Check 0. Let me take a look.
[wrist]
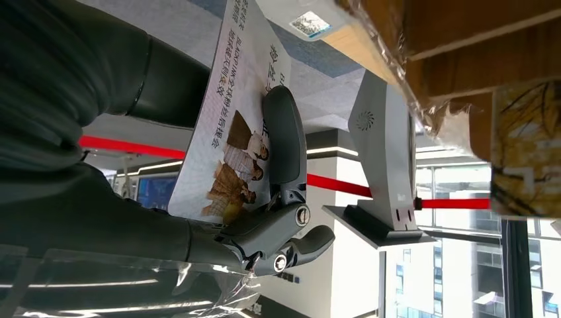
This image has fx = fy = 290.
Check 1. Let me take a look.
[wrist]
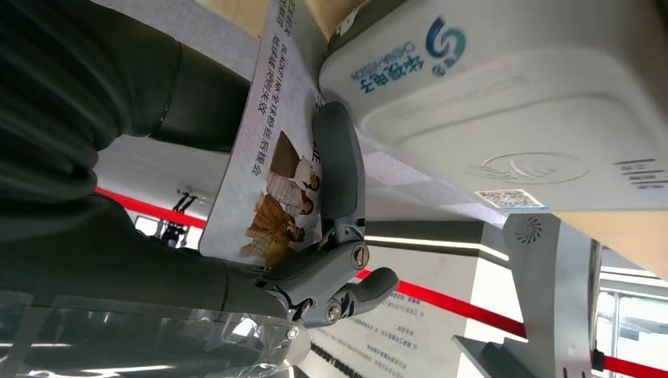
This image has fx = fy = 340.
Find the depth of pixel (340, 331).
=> About 395cm from the camera.
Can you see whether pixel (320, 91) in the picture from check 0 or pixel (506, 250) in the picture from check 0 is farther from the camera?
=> Pixel (506, 250) in the picture from check 0 is more distant.
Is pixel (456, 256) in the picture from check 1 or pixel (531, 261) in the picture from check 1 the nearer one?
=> I'd say pixel (531, 261) in the picture from check 1.
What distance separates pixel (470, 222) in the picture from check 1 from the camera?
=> Approximately 311cm.
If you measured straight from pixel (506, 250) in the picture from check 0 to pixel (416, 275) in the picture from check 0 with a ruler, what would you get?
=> Around 107cm.
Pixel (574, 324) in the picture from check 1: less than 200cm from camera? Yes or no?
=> yes
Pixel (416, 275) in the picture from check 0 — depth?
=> It's about 352cm away.
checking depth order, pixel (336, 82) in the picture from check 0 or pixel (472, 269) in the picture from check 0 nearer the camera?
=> That's pixel (336, 82) in the picture from check 0.
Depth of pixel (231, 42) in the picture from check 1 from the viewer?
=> Maybe 138cm.
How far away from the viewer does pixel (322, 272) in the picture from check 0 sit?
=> Roughly 311cm from the viewpoint.
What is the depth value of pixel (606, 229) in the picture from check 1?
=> About 23cm from the camera.
